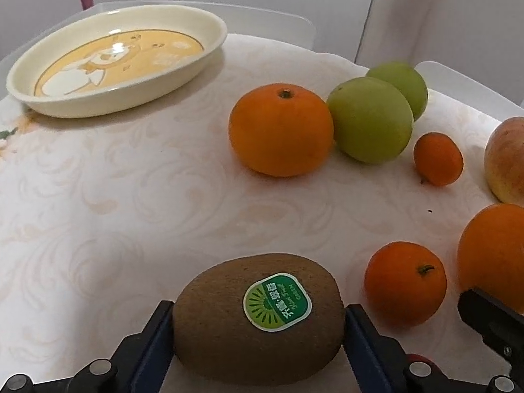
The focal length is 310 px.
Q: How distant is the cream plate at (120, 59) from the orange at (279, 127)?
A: 19.4 cm.
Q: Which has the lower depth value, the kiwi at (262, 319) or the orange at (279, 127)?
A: The kiwi.
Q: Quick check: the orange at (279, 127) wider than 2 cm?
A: Yes.
